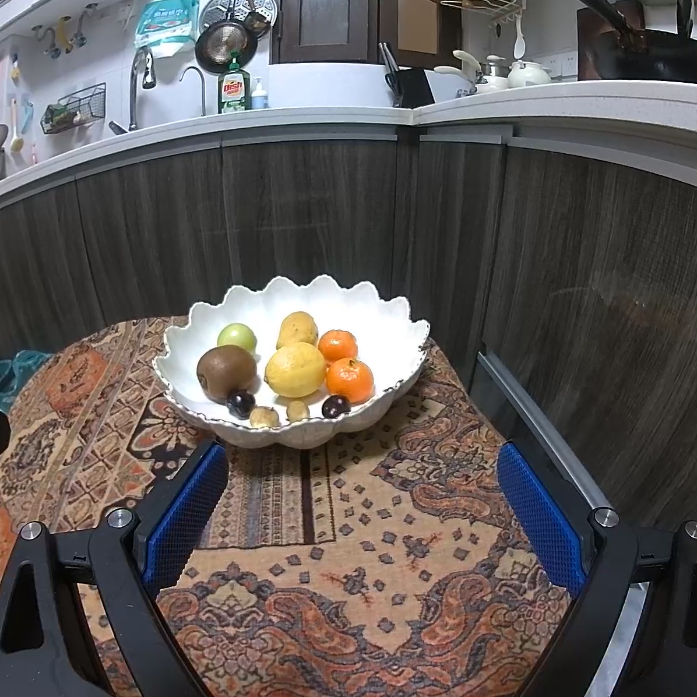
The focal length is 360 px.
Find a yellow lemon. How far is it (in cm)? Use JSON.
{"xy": [295, 369], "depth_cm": 33.1}
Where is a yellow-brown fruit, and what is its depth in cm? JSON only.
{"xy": [297, 329], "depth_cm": 41.4}
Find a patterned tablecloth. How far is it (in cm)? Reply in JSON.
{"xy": [357, 551], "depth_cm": 22.3}
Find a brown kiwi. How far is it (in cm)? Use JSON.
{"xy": [226, 371], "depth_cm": 33.4}
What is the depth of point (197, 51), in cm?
87.0
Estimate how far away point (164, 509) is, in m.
0.070
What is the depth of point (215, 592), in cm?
18.5
